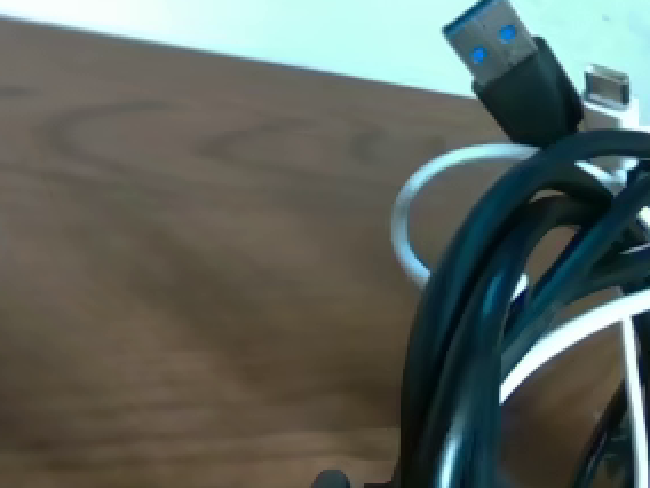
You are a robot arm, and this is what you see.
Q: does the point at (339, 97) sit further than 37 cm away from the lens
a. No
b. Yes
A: b
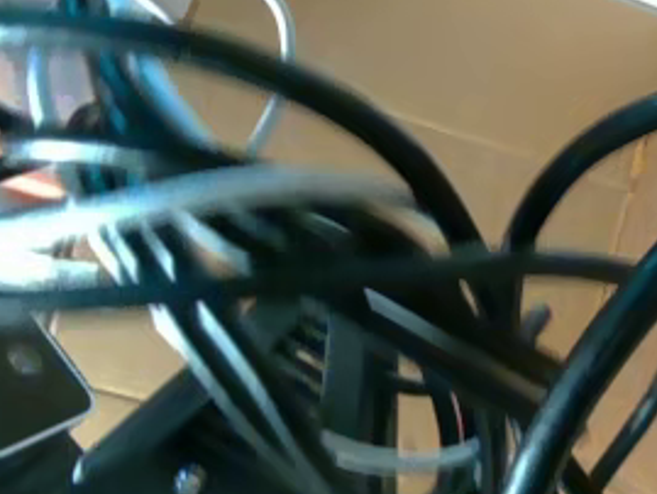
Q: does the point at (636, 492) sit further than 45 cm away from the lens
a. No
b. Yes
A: b
